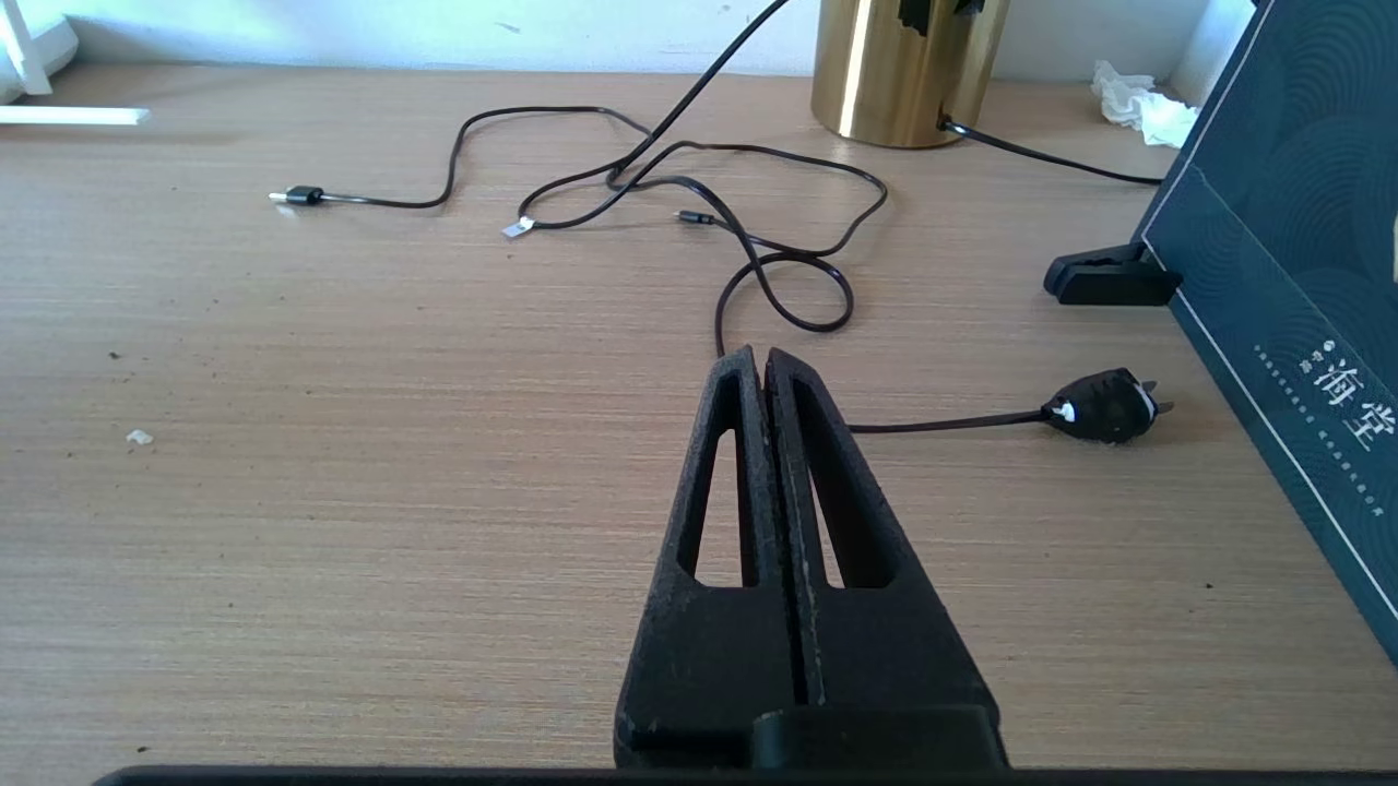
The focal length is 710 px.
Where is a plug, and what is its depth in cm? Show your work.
Pixel: (1104, 411)
Edges: (1091, 374), (1123, 443)
Size in pixels = √((1123 - 1091)² + (443 - 374)²) = 76 px
True size ≈ 3.3 cm
Depth = focal length · true size / size in pixels = 710 · 3.3 / 76 = 30.8 cm
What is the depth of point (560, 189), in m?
0.454
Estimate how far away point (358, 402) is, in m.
0.328
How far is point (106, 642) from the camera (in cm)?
25.0
